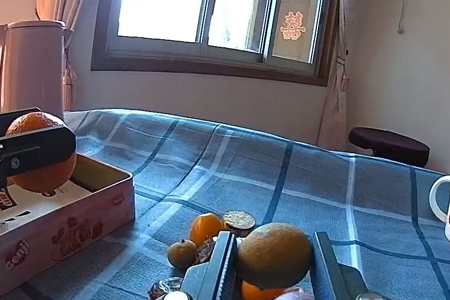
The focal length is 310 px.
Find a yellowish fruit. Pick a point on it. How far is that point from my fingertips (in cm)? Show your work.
Where the fingertips would meet: at (272, 245), depth ≈ 12.9 cm
Yellowish fruit: at (272, 258), depth ≈ 10.2 cm
Ahead = object depth - fingertip depth = 10.2 - 12.9 = -2.7 cm
Right of the fingertips ≈ 0.0 cm
Down from the fingertips ≈ -0.3 cm
Straight-line distance = √(ahead² + right² + down²) = √((-2.7)² + 0.0² + (-0.3)²) = 2.7 cm
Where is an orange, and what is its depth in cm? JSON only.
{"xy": [41, 180], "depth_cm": 13.2}
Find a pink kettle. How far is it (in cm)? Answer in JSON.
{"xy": [19, 60], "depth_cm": 36.2}
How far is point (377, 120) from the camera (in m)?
2.48
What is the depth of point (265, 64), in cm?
195.2
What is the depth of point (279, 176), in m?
0.46
